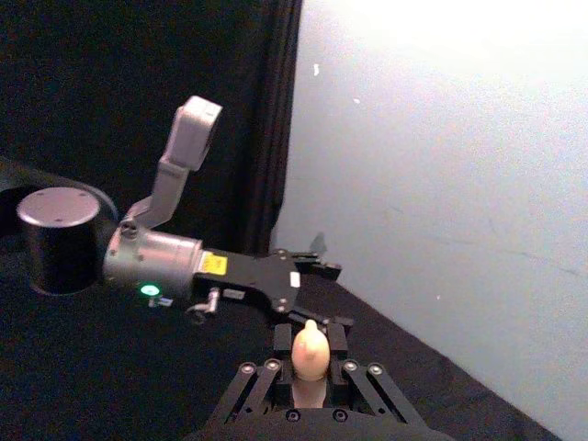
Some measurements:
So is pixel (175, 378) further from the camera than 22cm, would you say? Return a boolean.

true

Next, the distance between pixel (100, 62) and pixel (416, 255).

75.2cm

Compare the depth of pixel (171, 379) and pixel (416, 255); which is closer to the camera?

pixel (171, 379)

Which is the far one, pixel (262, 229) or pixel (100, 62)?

pixel (262, 229)

